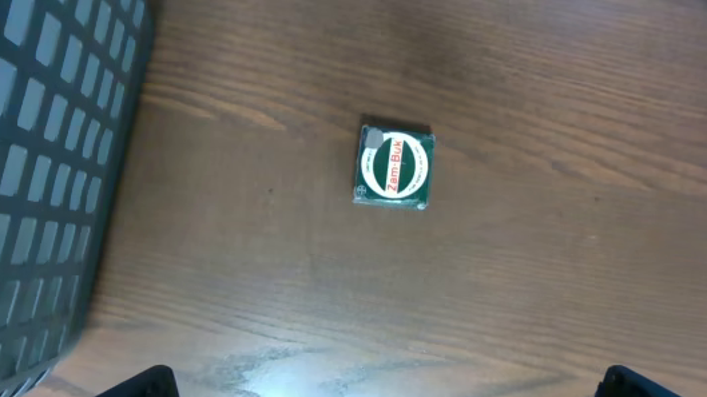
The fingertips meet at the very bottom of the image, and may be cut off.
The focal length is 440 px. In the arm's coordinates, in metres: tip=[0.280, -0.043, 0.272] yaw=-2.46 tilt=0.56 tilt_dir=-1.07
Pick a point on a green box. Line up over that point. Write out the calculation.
Green box: pixel (394, 167)
Where the gripper would land: (346, 308)
Error right in the picture ≈ 0.037 m
Error up in the picture ≈ 0.118 m
Picture right, in the arm's axes = (cos(yaw), sin(yaw)) = (cos(-2.46), sin(-2.46)) = (-0.777, -0.630)
Picture up, in the arm's axes = (-sin(yaw), cos(yaw)) = (0.630, -0.777)
Move = error right · picture right + error up · picture up = 0.037 · (-0.777, -0.630) + 0.118 · (0.630, -0.777) = (0.046, -0.115) m
New position = tip + move = (0.280, -0.043) + (0.046, -0.115) = (0.326, -0.158) m
Distance to move = √(0.046² + (-0.115)²) = 0.124 m
Lined up before the move (within 0.02 m)? 0.124 ≥ 0.02, so no
